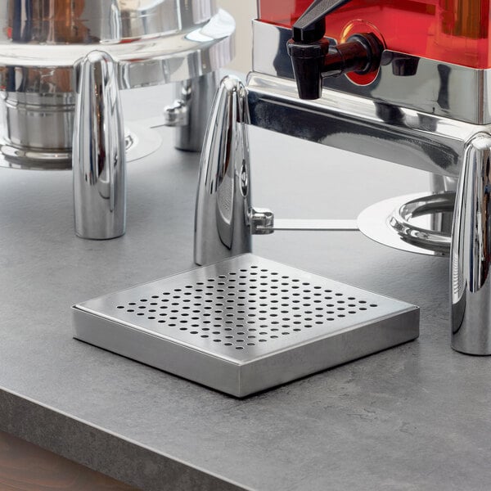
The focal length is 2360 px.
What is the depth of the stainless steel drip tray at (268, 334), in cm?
156.5
